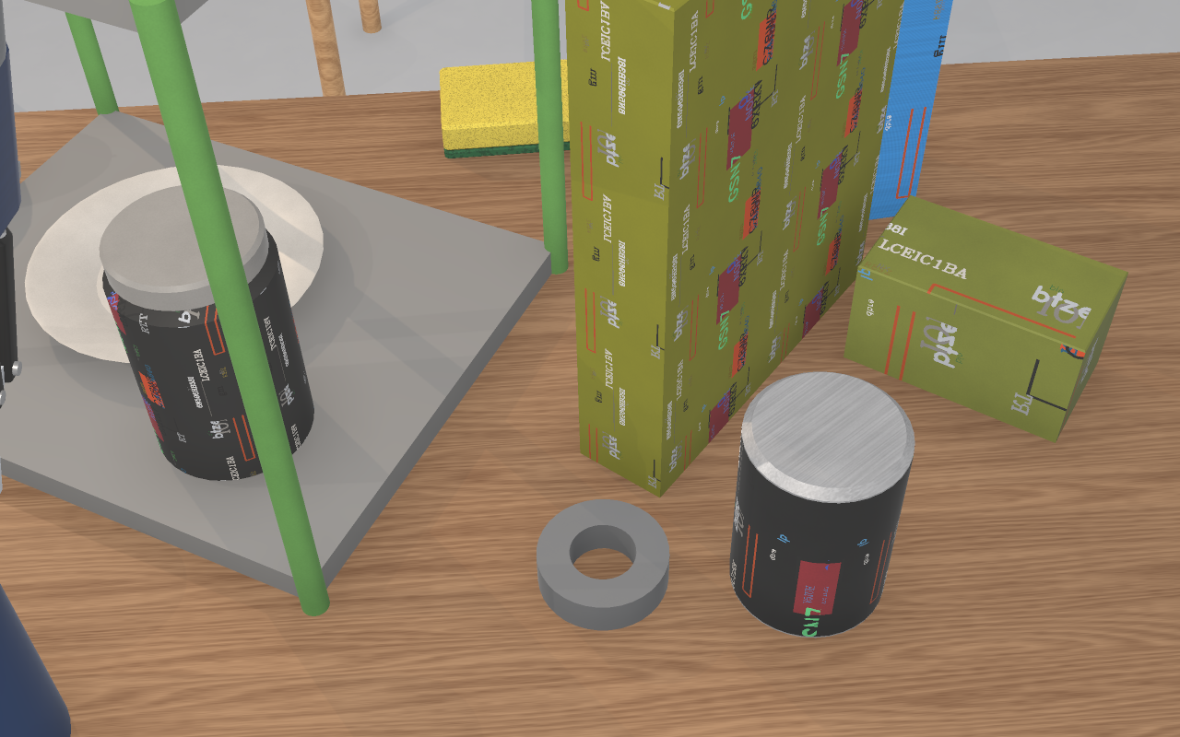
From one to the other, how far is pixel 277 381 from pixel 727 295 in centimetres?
21.9

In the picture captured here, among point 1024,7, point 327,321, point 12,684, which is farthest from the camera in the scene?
point 1024,7

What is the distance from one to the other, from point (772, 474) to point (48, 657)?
34.9 centimetres

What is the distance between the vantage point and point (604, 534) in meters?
0.709

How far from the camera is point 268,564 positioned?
2.273 ft

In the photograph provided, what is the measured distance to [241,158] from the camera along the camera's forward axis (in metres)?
0.906

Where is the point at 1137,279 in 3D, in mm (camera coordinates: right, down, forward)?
(317, -52, 842)

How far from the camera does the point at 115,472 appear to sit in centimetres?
73.4

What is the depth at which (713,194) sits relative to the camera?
2.062ft

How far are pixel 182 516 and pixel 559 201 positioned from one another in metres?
0.267

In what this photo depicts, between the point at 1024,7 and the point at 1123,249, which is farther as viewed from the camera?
the point at 1024,7

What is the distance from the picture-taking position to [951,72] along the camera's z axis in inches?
38.77

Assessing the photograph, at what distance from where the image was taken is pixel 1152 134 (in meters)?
0.935

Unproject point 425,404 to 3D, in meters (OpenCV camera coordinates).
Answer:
(-0.086, 0.019, 0.762)

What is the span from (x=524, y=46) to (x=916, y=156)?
4.467ft

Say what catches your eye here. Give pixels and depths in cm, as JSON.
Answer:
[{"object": "jar", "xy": [191, 334], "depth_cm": 64.7}, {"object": "can", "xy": [818, 501], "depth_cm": 60.2}]

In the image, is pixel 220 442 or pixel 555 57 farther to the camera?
pixel 555 57

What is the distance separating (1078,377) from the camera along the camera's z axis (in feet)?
2.376
